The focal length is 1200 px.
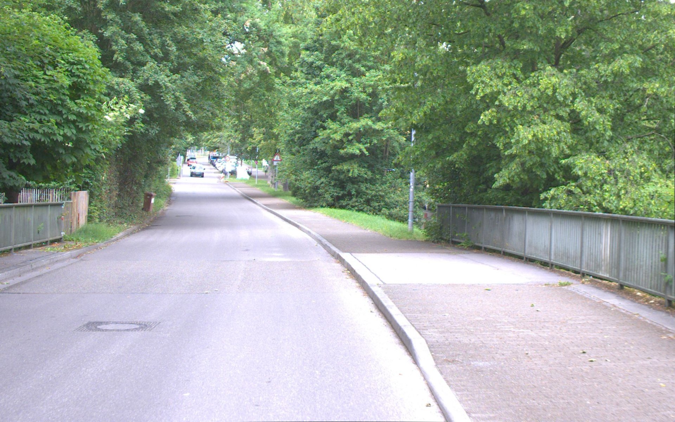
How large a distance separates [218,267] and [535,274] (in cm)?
647

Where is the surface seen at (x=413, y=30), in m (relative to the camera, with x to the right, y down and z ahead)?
(1.65, -3.68, 25.38)

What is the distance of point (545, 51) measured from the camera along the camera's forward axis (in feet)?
75.2

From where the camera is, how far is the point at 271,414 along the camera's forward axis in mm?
8137

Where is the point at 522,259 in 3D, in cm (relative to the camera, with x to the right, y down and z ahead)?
(351, 97, 2254)

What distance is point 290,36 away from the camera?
240 feet

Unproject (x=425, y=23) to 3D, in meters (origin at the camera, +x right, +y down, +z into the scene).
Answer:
(1.88, -3.78, 24.99)

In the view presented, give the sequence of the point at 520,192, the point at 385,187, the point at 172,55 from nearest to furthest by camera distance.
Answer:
the point at 520,192
the point at 172,55
the point at 385,187

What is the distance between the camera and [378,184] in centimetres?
6145

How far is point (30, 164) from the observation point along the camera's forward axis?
29408mm

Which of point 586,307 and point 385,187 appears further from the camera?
point 385,187

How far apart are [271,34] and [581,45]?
1959 inches

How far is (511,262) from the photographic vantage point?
844 inches

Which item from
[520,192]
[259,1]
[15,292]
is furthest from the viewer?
[259,1]

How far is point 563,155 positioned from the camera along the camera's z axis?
2172 cm

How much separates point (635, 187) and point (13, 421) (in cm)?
1472

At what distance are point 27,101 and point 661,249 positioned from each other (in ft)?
62.6

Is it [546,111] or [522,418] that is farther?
[546,111]

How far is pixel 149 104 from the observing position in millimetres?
37905

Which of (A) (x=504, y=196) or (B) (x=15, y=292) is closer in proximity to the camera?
(B) (x=15, y=292)

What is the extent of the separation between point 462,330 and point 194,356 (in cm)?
272

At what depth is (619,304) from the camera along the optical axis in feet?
46.6

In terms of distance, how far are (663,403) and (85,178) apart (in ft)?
92.9
